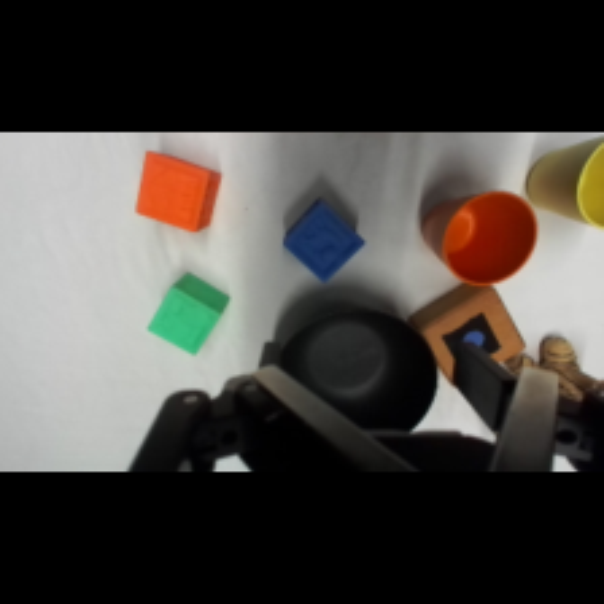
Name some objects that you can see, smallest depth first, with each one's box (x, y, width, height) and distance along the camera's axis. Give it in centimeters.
yellow cup: [526, 138, 78, 91]; 26.7 cm
orange block: [138, 151, 83, 81]; 28.4 cm
blue block: [283, 200, 81, 83]; 30.3 cm
green block: [148, 275, 81, 78]; 32.2 cm
orange cup: [423, 191, 116, 95]; 32.7 cm
brown wooden block: [410, 286, 116, 97]; 34.1 cm
black bowl: [280, 310, 157, 121]; 40.0 cm

